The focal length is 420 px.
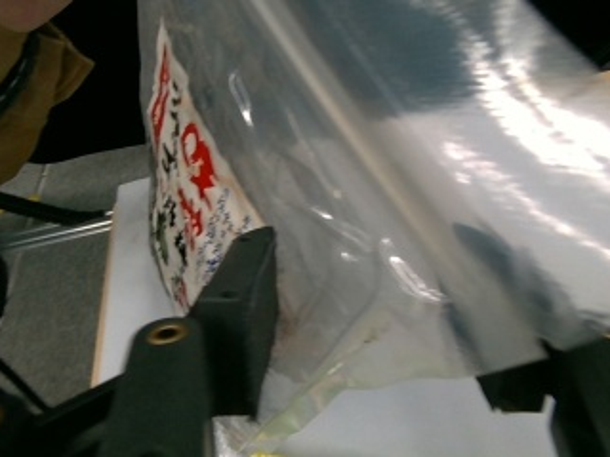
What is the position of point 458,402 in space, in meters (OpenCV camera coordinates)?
(0.090, 0.102, 0.238)

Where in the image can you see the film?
(456, 218)

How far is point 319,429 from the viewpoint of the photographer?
0.793 ft

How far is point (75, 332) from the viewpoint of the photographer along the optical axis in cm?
111.1

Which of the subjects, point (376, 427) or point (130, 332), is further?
point (130, 332)

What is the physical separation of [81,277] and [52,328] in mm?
158

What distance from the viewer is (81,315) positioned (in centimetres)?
114.1

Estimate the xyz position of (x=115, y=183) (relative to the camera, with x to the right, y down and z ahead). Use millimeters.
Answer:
(-647, -154, 1447)

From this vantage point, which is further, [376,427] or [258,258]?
[376,427]

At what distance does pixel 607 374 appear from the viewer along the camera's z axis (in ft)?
0.191

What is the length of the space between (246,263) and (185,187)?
10.8cm

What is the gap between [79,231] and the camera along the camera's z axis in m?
1.326

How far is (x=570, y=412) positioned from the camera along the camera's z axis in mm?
62

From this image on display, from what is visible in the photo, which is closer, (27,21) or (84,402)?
(84,402)

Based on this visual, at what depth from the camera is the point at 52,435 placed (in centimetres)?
6.1

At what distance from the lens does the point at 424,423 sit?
0.234 metres

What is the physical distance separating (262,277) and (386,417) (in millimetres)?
196

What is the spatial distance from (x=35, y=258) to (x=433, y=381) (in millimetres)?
1372
